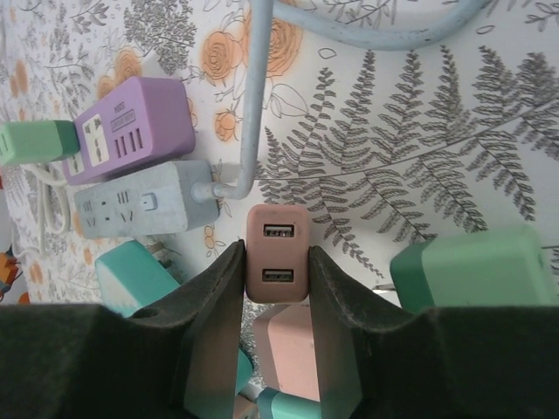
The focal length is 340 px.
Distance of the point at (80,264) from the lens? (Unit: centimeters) I'd say 42 cm.
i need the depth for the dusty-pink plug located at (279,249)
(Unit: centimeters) The depth is 14 cm.
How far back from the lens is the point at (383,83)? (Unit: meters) Maybe 0.14 m.
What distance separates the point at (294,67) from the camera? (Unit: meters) Roughly 0.17 m from the viewpoint.
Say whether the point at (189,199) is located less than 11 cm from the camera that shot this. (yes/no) No
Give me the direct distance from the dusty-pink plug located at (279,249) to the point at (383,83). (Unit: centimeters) 8 cm or so.
